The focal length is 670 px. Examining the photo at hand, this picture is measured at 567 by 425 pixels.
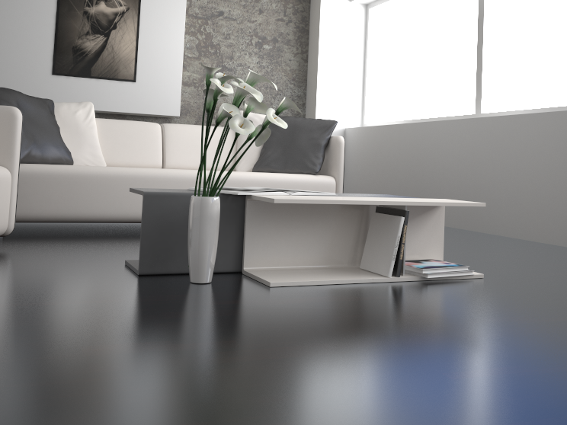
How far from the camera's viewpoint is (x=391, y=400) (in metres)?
1.33

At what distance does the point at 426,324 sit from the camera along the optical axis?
1.97m

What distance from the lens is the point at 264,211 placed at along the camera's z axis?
273 centimetres

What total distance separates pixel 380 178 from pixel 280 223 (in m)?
3.85

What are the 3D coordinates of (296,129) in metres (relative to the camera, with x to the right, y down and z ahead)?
(0.09, -0.59, 4.80)

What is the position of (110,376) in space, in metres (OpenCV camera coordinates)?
(-0.34, 0.32, 1.42)

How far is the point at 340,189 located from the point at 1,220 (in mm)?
2235

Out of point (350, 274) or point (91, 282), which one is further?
point (350, 274)

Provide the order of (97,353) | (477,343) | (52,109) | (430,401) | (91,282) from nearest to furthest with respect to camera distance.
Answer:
1. (430,401)
2. (97,353)
3. (477,343)
4. (91,282)
5. (52,109)

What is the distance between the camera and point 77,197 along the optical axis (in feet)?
12.9

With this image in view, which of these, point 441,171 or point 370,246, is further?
point 441,171

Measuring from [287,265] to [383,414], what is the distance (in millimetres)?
1559

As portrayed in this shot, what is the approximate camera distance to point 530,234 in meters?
4.53

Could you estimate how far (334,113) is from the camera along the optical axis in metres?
7.15

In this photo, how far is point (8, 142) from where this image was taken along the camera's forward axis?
125 inches

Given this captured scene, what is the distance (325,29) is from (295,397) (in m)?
6.17

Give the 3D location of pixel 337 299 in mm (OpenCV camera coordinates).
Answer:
(180, 286, 2278)

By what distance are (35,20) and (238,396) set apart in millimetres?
5576

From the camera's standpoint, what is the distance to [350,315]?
204cm

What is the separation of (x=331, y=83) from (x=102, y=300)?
17.5ft

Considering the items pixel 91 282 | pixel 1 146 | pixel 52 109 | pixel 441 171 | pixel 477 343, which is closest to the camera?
pixel 477 343

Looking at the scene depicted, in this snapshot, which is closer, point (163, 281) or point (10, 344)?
point (10, 344)

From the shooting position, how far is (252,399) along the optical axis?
1.31 m
